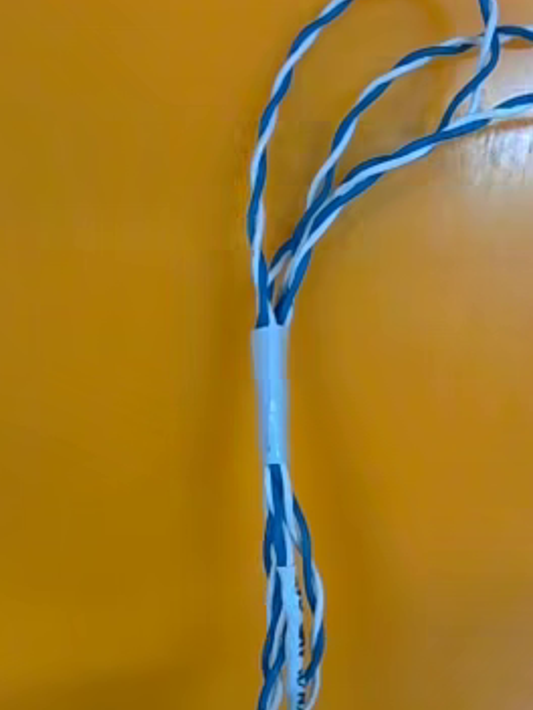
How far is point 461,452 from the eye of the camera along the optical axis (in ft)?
0.428

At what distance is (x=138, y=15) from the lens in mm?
118

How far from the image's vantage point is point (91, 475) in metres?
0.124

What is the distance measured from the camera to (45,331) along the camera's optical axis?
0.398 ft

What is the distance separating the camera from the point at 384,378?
12.8cm

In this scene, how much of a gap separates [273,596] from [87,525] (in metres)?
0.032

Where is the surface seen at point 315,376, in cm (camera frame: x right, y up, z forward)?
(0.8, -0.3, 12.6)

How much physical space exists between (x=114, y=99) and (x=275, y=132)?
0.024 metres

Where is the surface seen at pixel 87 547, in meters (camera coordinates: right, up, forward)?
(-0.028, -0.031, 0.126)

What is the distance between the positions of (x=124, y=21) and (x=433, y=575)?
0.328 ft

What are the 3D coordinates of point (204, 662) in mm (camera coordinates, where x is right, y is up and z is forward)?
(-10, -51, 130)

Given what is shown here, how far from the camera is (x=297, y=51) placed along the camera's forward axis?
120 millimetres

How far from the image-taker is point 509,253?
0.419ft

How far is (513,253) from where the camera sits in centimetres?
12.8

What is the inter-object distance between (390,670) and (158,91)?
0.101 metres

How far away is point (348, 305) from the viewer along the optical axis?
126 mm

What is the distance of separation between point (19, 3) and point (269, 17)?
0.120ft

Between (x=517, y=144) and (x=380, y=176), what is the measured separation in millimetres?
22
